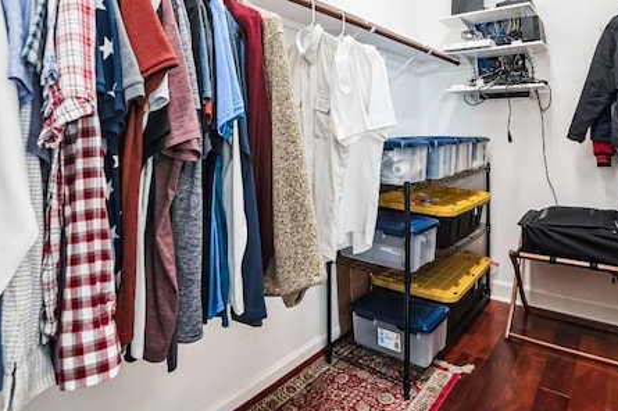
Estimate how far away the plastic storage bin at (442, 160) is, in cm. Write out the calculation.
Endpoints: (441, 136), (440, 178)
Real size ≈ 20.6 cm
Size in pixels = √((441 - 440)² + (178 - 136)²) = 42 px
Focal length ≈ 390 px
Depth = focal length × real size / size in pixels = 390 × 20.6 / 42 = 191.3 cm
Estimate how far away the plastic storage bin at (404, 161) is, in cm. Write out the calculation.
Endpoints: (402, 137), (402, 185)
Real size ≈ 21.2 cm
Size in pixels = 185 - 137 = 48 px
Depth = focal length × real size / size in pixels = 390 × 21.2 / 48 = 172.2 cm
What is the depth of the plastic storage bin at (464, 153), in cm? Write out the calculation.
Endpoints: (464, 139), (463, 170)
Real size ≈ 17.4 cm
Size in pixels = √((464 - 463)² + (170 - 139)²) = 31 px
Depth = focal length × real size / size in pixels = 390 × 17.4 / 31 = 218.9 cm
